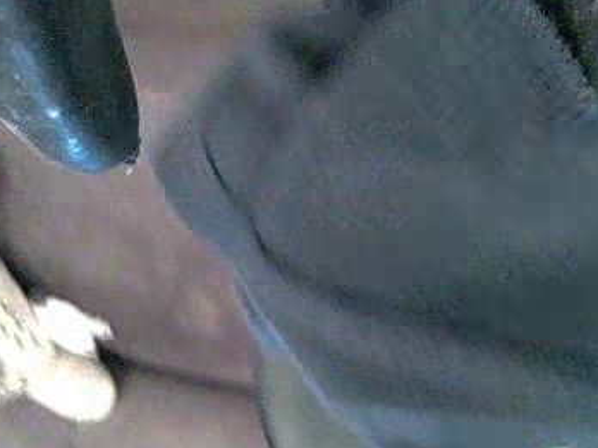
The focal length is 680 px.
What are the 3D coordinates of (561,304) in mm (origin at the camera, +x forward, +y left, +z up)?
(104, -40, -12)

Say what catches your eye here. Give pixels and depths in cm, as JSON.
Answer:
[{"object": "garment", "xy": [473, 306], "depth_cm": 10.5}]

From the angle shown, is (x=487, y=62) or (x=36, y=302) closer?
(x=487, y=62)

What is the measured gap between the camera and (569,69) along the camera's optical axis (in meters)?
0.081

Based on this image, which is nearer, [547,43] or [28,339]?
[547,43]

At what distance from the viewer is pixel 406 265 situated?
0.342 ft

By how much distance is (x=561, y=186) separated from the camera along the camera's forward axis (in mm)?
93

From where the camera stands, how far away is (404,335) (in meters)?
0.109

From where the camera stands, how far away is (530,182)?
0.093m

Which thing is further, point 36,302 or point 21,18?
point 36,302

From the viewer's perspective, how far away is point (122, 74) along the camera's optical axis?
93 mm

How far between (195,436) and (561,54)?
955 mm

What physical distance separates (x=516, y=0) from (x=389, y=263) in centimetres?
4.3

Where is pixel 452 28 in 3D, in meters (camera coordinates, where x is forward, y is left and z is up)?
(0.083, -0.019, 0.024)

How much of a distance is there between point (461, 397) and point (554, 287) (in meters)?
0.023

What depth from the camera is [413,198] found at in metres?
0.099

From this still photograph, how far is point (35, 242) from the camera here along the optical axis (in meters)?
0.838

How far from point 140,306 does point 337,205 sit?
2.640 feet
